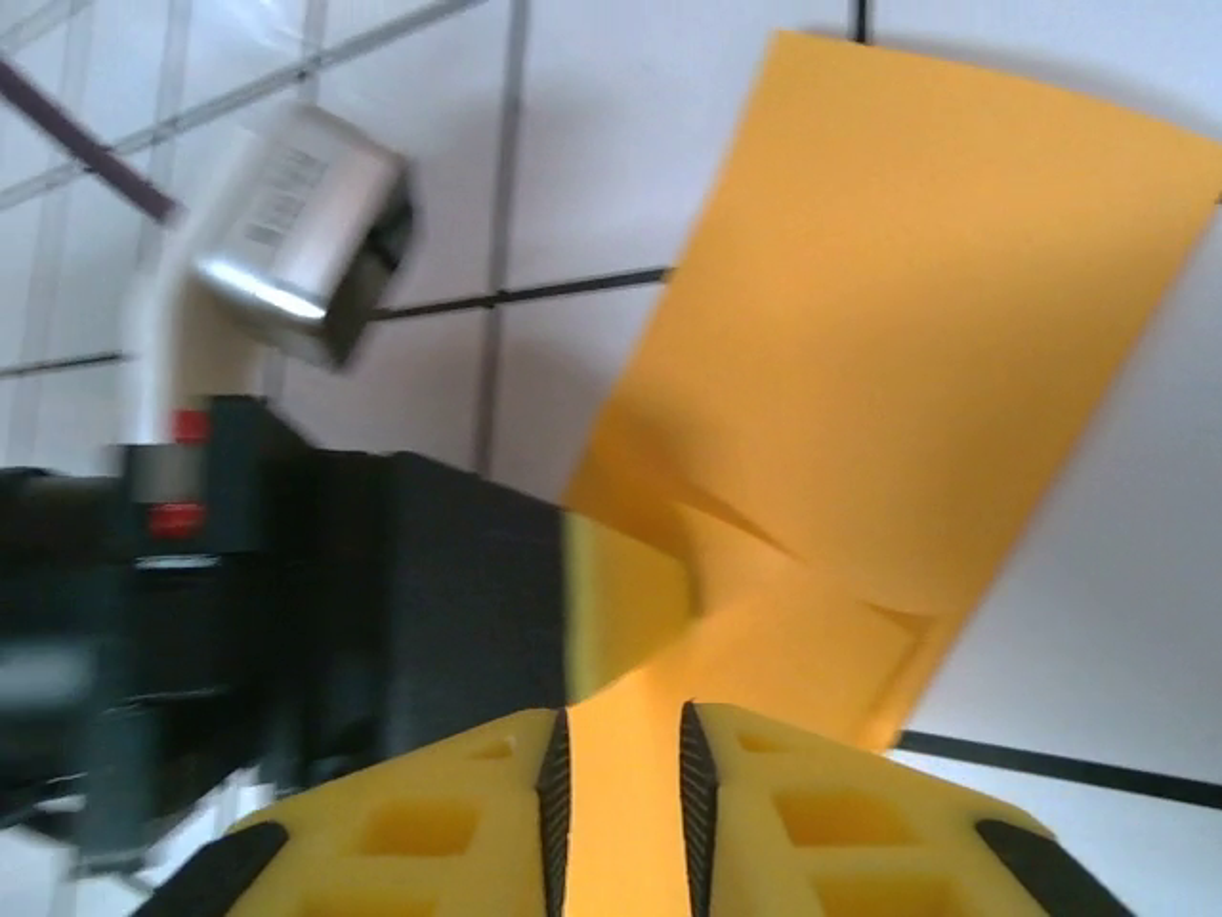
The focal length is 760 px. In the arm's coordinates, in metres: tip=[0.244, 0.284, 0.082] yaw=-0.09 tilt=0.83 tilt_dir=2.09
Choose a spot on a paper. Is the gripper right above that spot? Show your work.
Paper: at (936, 249)
Going straight down, the gripper lands at: (813, 687)
Error right in the picture ≈ 0.031 m
Error up in the picture ≈ 0.087 m
Picture right, in the arm's axes = (cos(yaw), sin(yaw)) = (cos(-0.09), sin(-0.09)) = (0.996, -0.090)
Picture up, in the arm's axes = (-sin(yaw), cos(yaw)) = (0.090, 0.996)
Move = error right * picture right + error up * picture up = 0.031 * (0.996, -0.090) + 0.087 * (0.090, 0.996) = (0.039, 0.084) m
New position = tip + move = (0.244, 0.284) + (0.039, 0.084) = (0.283, 0.368) m
Distance to move = sqrt(0.039^2 + 0.084^2) = 0.093 m
Lined up (within 0.02 m)? 0.093 >= 0.02, so no
